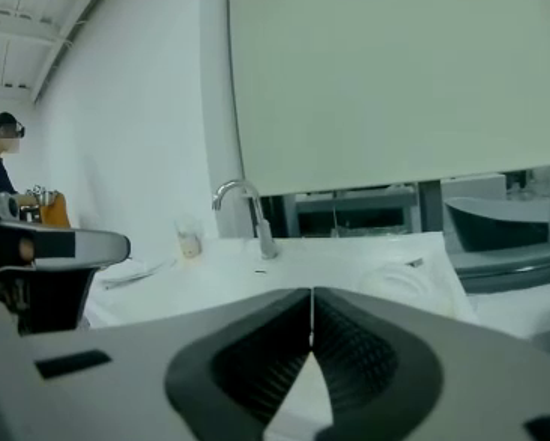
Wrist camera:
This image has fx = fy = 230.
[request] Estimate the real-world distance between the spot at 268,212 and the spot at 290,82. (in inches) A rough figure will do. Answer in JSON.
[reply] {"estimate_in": 25}
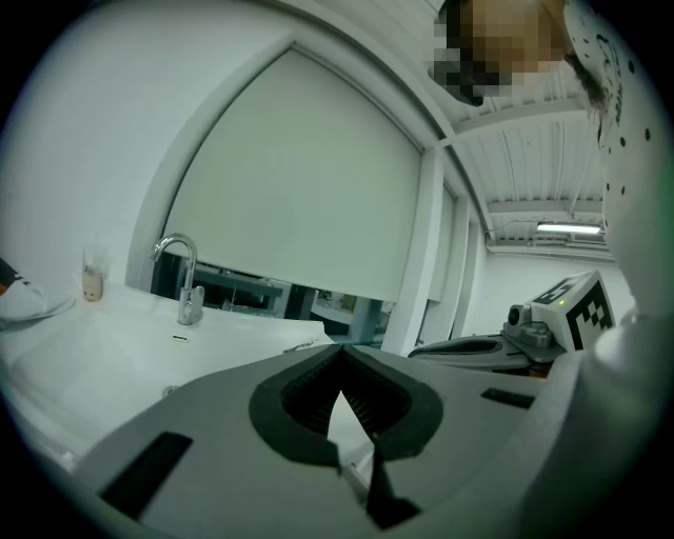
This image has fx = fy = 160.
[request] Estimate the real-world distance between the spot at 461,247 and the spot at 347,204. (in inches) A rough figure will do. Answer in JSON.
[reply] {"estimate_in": 71}
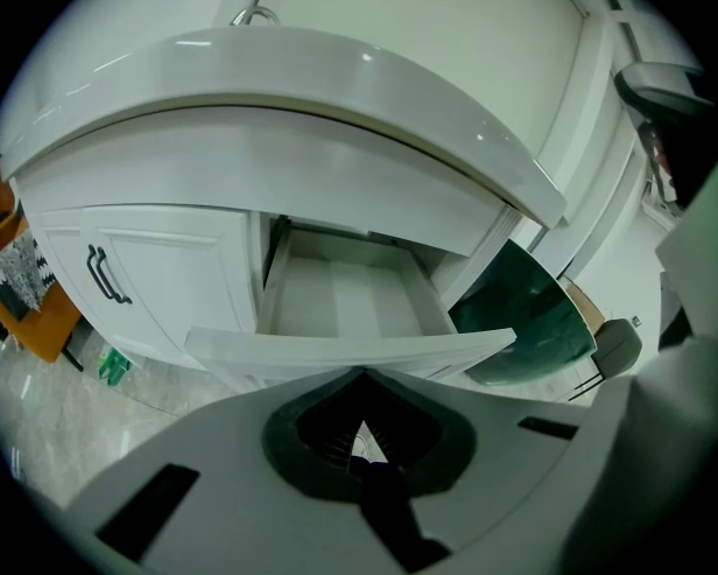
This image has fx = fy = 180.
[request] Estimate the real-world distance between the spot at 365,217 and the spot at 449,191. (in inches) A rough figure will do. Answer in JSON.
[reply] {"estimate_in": 4}
